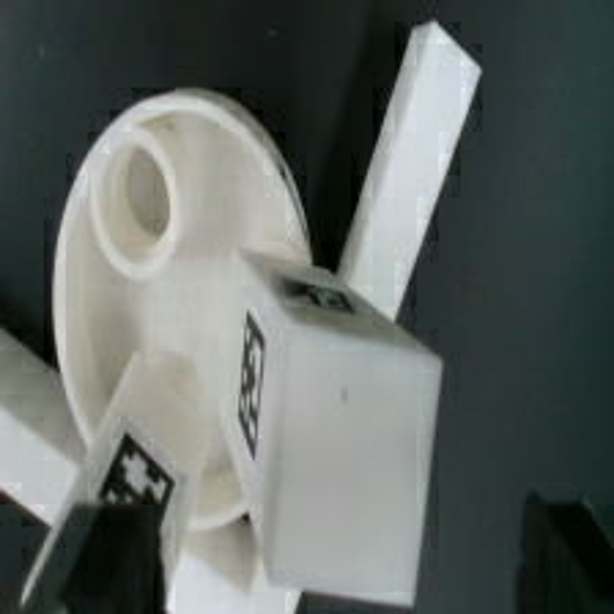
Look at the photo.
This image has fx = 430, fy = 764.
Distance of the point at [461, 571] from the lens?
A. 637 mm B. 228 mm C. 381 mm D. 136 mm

B.

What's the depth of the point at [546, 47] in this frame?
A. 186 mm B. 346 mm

A.

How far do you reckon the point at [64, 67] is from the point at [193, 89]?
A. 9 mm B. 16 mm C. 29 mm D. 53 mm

D.

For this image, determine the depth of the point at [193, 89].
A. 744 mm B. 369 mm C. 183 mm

C.

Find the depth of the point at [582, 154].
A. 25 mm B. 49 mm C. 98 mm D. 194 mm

D.

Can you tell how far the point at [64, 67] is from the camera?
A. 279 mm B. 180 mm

B.

